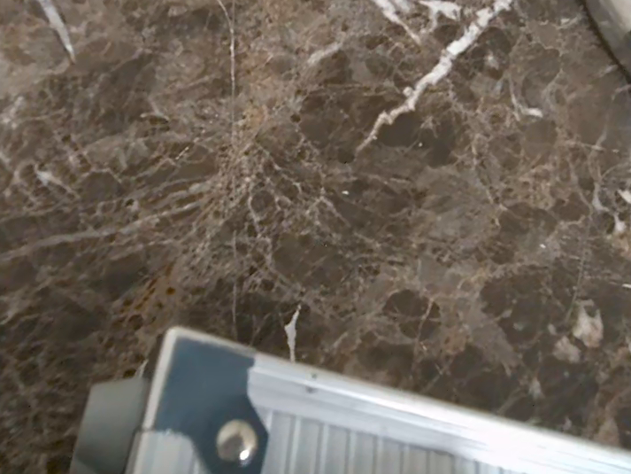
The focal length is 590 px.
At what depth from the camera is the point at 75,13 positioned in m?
0.182

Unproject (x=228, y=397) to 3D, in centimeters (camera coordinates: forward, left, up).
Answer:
(9.5, 1.4, -2.3)

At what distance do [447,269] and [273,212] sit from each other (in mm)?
61

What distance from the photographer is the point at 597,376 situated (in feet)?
0.687

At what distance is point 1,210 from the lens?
153 mm

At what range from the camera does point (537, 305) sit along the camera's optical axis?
0.211m

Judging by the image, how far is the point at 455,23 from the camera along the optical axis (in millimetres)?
250

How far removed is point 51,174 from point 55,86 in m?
0.028

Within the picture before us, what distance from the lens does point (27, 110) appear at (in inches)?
6.49

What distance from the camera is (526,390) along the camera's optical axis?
0.196 m

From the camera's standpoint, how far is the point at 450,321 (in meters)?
0.194

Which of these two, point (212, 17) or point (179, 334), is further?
point (212, 17)

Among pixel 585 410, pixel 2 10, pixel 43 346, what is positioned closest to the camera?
pixel 43 346

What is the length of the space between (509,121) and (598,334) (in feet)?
0.266

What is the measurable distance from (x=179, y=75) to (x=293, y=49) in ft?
0.148

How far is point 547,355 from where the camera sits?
20.4 cm

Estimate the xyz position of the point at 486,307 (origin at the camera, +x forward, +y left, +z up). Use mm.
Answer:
(202, -55, -21)

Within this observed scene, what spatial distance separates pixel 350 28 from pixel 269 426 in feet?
0.548

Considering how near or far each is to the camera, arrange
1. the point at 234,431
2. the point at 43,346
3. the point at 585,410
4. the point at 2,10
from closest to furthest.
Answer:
the point at 234,431, the point at 43,346, the point at 2,10, the point at 585,410

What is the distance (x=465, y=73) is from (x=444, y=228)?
0.070 m

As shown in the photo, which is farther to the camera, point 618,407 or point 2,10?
point 618,407

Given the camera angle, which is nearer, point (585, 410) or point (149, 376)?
point (149, 376)

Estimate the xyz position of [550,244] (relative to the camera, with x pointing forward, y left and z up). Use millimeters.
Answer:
(223, -85, -2)
